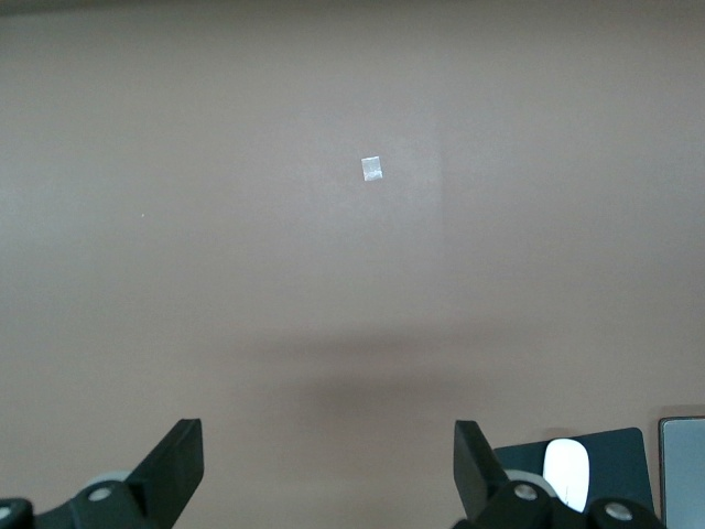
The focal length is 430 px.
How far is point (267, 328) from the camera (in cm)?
59.3
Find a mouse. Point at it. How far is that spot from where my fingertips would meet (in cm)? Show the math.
Where the fingertips would meet: at (329, 430), depth ≈ 16.4 cm
Mouse: at (565, 468), depth ≈ 57.1 cm
Ahead = object depth − fingertip depth = 57.1 − 16.4 = 40.7 cm
Right of the fingertips ≈ 29.3 cm
Down from the fingertips ≈ 20.7 cm
Straight-line distance = √(ahead² + right² + down²) = √(40.7² + 29.3² + 20.7²) = 54.3 cm
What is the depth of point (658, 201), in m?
0.55
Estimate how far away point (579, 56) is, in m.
0.54
